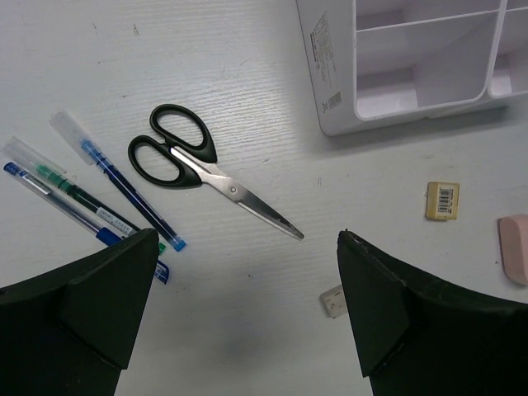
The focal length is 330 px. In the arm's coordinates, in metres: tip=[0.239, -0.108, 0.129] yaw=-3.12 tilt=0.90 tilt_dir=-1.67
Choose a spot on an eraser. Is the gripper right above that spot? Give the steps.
Eraser: pixel (514, 226)
Where the gripper would land: (229, 222)
Offset right in the picture ≈ 0.249 m
Offset up in the picture ≈ -0.004 m
Picture right, in the arm's axes = (cos(yaw), sin(yaw)) = (cos(-3.12), sin(-3.12)) = (-1.000, -0.022)
Picture up, in the arm's axes = (-sin(yaw), cos(yaw)) = (0.022, -1.000)
Move = offset right · picture right + offset up · picture up = 0.249 · (-1.000, -0.022) + (-0.004) · (0.022, -1.000) = (-0.249, -0.001) m
New position = tip + move = (0.239, -0.108) + (-0.249, -0.001) = (-0.010, -0.109) m
Distance to move = √((-0.249)² + (-0.001)²) = 0.249 m
Lined up (within 0.02 m)? 0.249 ≥ 0.02, so no
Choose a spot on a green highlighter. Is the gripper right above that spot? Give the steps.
Green highlighter: pixel (22, 154)
Where the gripper would land: (229, 222)
Offset right in the picture ≈ -0.160 m
Offset up in the picture ≈ 0.052 m
Picture right, in the arm's axes = (cos(yaw), sin(yaw)) = (cos(-3.12), sin(-3.12)) = (-1.000, -0.022)
Picture up, in the arm's axes = (-sin(yaw), cos(yaw)) = (0.022, -1.000)
Move = offset right · picture right + offset up · picture up = -0.160 · (-1.000, -0.022) + 0.052 · (0.022, -1.000) = (0.161, -0.048) m
New position = tip + move = (0.239, -0.108) + (0.161, -0.048) = (0.400, -0.156) m
Distance to move = √(0.161² + (-0.048)²) = 0.168 m
Lined up (within 0.02 m)? 0.168 ≥ 0.02, so no
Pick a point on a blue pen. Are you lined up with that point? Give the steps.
Blue pen: pixel (61, 121)
Where the gripper would land: (229, 222)
Offset right in the picture ≈ -0.131 m
Offset up in the picture ≈ 0.079 m
Picture right, in the arm's axes = (cos(yaw), sin(yaw)) = (cos(-3.12), sin(-3.12)) = (-1.000, -0.022)
Picture up, in the arm's axes = (-sin(yaw), cos(yaw)) = (0.022, -1.000)
Move = offset right · picture right + offset up · picture up = -0.131 · (-1.000, -0.022) + 0.079 · (0.022, -1.000) = (0.133, -0.076) m
New position = tip + move = (0.239, -0.108) + (0.133, -0.076) = (0.372, -0.184) m
Distance to move = √(0.133² + (-0.076)²) = 0.153 m
Lined up (within 0.02 m)? 0.153 ≥ 0.02, so no
